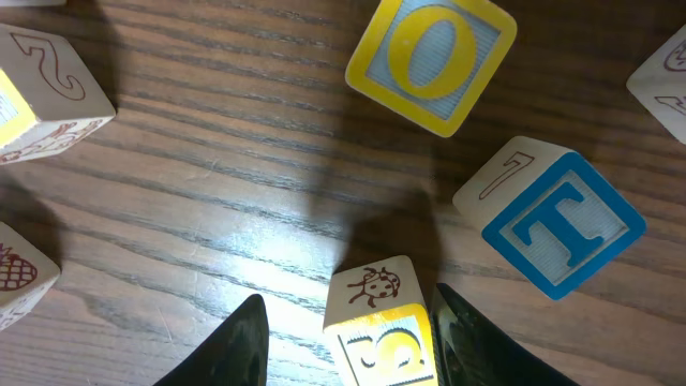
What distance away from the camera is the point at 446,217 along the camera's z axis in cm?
11.9

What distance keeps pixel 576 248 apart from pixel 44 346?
0.200 meters

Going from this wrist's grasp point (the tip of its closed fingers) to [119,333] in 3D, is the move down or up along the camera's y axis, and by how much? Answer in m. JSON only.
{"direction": "down", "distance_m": 0.024}

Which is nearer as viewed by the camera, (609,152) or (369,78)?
(369,78)

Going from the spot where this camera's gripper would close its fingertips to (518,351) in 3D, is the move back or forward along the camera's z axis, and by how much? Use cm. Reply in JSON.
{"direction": "back", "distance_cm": 3.5}

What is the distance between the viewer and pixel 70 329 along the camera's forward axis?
0.466ft

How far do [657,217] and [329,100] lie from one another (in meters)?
0.116

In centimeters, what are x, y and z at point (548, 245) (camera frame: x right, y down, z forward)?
(5.3, 1.4, 8.8)

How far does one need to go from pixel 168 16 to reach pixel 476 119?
0.102 metres

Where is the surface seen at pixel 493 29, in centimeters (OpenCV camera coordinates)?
(3.4, -3.6, 7.6)

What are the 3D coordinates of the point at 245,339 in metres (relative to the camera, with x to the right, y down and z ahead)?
(-0.020, 0.032, 0.075)

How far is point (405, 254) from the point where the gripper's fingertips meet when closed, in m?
0.039

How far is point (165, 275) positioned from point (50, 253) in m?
0.046

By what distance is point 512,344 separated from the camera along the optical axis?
6.2cm

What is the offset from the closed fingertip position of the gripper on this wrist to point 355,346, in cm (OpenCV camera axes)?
(0.5, 0.9, 0.4)

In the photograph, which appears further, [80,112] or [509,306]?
[509,306]

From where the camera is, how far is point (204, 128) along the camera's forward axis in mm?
117

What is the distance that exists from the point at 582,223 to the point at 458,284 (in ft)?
0.166

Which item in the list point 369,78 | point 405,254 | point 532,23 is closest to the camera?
point 369,78

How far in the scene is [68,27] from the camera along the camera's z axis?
0.111 meters

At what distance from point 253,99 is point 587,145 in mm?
109

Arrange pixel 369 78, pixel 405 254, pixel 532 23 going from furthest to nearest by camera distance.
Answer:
pixel 405 254
pixel 532 23
pixel 369 78

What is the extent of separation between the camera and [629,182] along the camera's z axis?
112 mm

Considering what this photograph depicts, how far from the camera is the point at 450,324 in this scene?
0.254 ft

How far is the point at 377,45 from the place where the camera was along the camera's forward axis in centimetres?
7.8

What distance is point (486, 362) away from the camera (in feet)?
0.197
